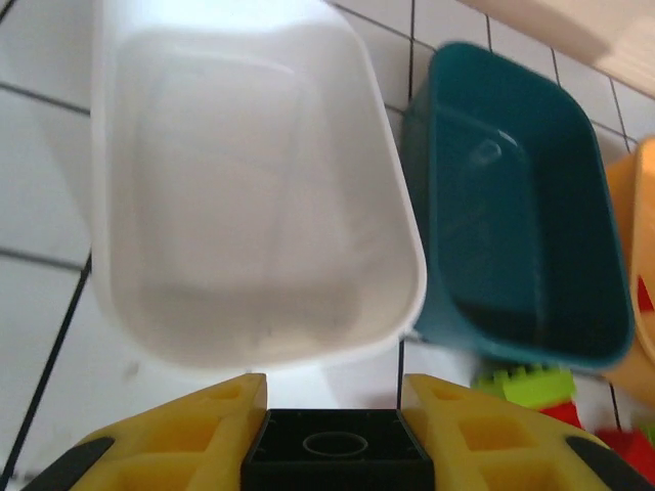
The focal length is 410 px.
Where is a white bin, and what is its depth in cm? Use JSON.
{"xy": [258, 244], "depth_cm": 26.1}
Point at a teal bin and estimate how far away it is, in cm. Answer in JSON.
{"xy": [501, 155], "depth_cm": 38.1}
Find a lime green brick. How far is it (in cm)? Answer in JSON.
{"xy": [535, 386], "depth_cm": 26.5}
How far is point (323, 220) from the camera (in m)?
0.28
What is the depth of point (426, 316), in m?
0.25
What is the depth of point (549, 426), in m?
0.07
